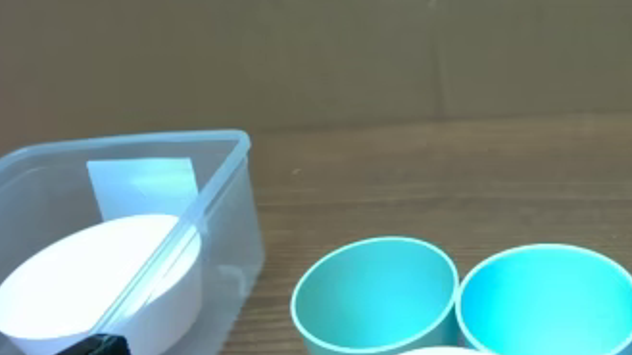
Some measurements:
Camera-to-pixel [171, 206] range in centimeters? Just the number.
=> 47.4
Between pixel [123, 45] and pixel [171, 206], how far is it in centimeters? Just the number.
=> 28.9
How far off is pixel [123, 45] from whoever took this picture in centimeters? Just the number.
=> 69.3
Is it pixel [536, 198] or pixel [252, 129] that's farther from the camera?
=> pixel [252, 129]
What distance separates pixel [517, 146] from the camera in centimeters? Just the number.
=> 54.8
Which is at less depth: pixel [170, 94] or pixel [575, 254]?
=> pixel [575, 254]
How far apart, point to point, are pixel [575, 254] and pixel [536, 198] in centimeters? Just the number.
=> 20.6
